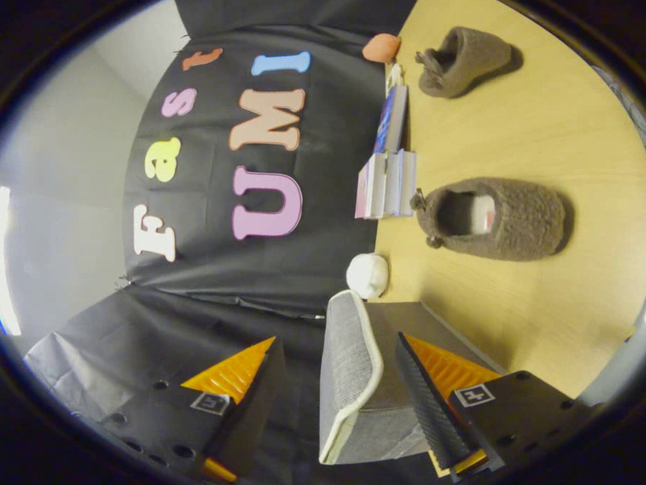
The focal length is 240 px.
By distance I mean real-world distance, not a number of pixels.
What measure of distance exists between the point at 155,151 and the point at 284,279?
1073 mm

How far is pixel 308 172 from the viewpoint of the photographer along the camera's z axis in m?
0.960

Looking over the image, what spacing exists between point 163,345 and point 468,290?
3.114 ft

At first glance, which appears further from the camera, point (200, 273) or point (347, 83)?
point (200, 273)

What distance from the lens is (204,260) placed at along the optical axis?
1.068 metres

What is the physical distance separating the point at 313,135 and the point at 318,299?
0.835 m

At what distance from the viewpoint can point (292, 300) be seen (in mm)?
1062

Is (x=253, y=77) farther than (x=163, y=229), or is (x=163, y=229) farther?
(x=163, y=229)

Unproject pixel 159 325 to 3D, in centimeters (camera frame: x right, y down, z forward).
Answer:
(-69.1, 38.5, 76.3)

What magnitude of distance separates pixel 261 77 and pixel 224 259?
1046mm

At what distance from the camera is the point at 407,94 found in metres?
0.511

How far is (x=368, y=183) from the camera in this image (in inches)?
22.96

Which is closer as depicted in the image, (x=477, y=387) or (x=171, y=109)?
(x=477, y=387)

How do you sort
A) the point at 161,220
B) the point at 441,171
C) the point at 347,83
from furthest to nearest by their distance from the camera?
the point at 161,220, the point at 347,83, the point at 441,171

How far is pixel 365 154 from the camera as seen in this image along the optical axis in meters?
0.926

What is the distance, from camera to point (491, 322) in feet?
0.644

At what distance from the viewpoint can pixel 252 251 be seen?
1.043 meters

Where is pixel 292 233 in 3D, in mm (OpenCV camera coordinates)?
(-133, -47, 1016)

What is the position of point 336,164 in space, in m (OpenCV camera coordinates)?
(0.052, -0.372, 0.946)

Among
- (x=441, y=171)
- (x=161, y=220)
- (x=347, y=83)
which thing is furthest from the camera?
(x=161, y=220)

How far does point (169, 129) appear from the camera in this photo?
3.085ft

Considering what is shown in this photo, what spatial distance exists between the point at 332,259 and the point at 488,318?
32.59 inches

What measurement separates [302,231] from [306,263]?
0.160m
